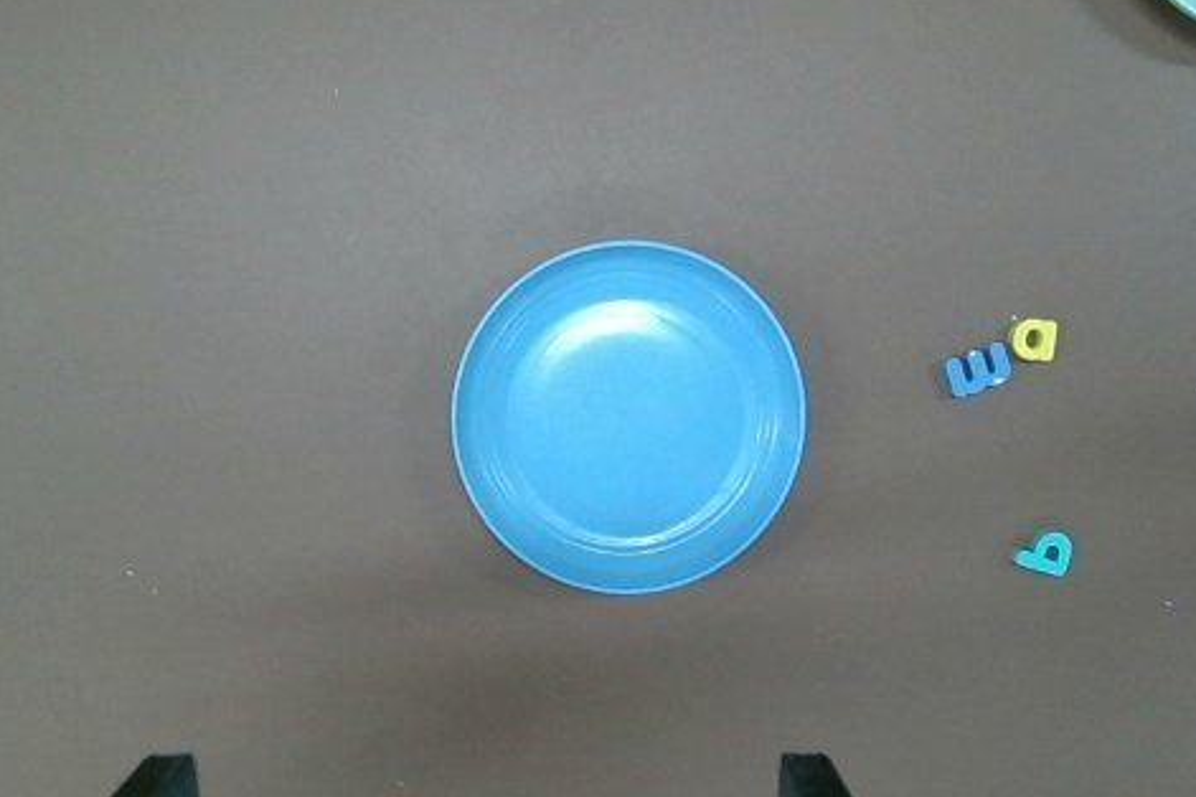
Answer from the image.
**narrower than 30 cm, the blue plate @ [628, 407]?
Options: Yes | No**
Yes

